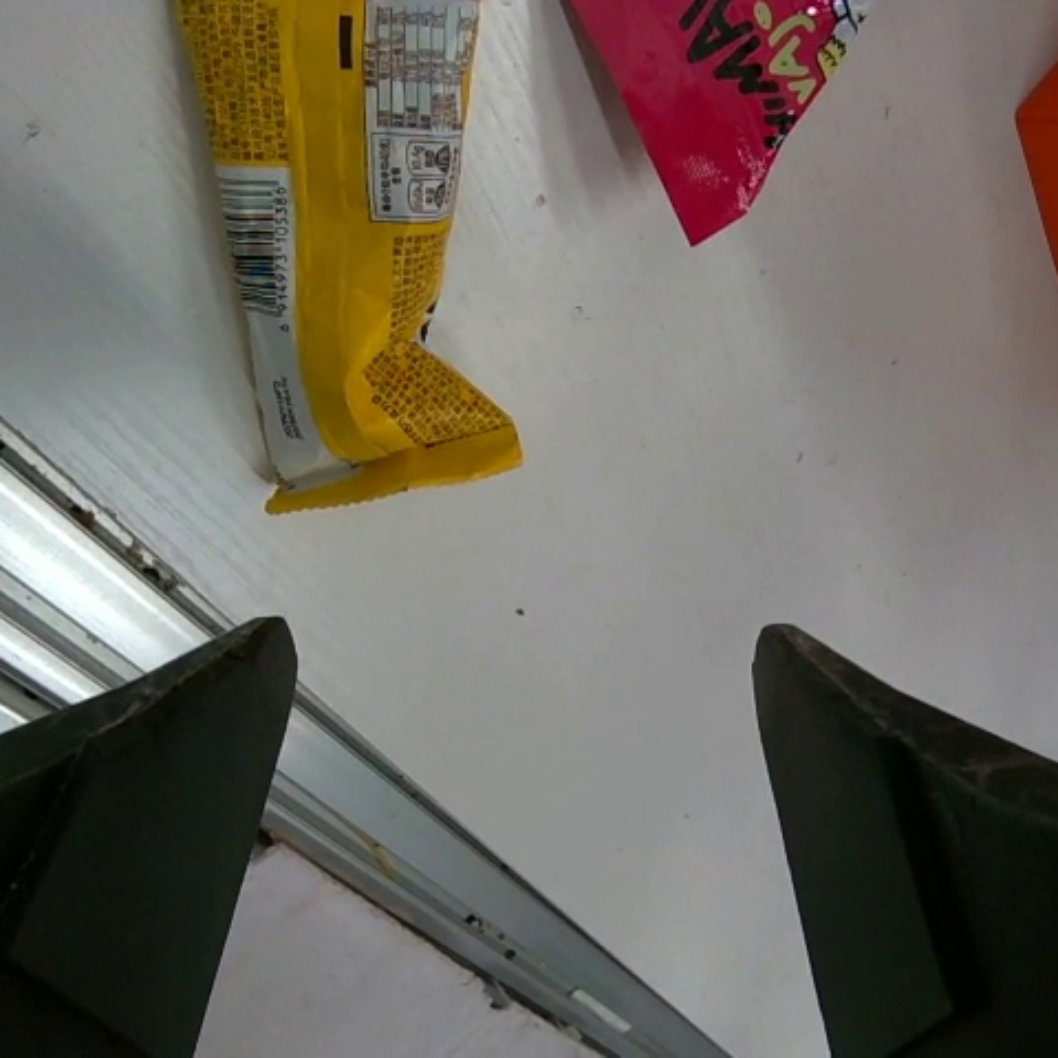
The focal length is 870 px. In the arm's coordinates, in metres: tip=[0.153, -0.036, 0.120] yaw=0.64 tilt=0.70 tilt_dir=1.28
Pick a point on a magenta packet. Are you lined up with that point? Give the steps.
Magenta packet: pixel (721, 89)
Going straight down, the gripper lands at: (334, 469)
Gap right in the image ≈ 0.107 m
Gap up in the image ≈ 0.083 m
Image right, in the arm's axes = (cos(yaw), sin(yaw)) = (cos(0.64), sin(0.64)) = (0.802, 0.597)
Image up, in the arm's axes = (-sin(yaw), cos(yaw)) = (-0.597, 0.802)
Move = gap right * image right + gap up * image up = 0.107 * (0.802, 0.597) + 0.083 * (-0.597, 0.802) = (0.036, 0.130) m
Target = tip + move = (0.153, -0.036) + (0.036, 0.130) = (0.189, 0.094) m
Length of the move = sqrt(0.036^2 + 0.130^2) = 0.135 m
Lined up (within 0.02 m)? 0.135 >= 0.02, so no
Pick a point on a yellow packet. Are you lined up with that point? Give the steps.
Yellow packet: pixel (336, 223)
Going straight down, the gripper lands at: (334, 469)
Gap right in the image ≈ 0.004 m
Gap up in the image ≈ 0.059 m
Image right, in the arm's axes = (cos(yaw), sin(yaw)) = (cos(0.64), sin(0.64)) = (0.802, 0.597)
Image up, in the arm's axes = (-sin(yaw), cos(yaw)) = (-0.597, 0.802)
Move = gap right * image right + gap up * image up = 0.004 * (0.802, 0.597) + 0.059 * (-0.597, 0.802) = (-0.032, 0.050) m
Target = tip + move = (0.153, -0.036) + (-0.032, 0.050) = (0.121, 0.014) m
Length of the move = sqrt((-0.032)^2 + 0.050^2) = 0.059 m
Lined up (within 0.02 m)? 0.059 >= 0.02, so no
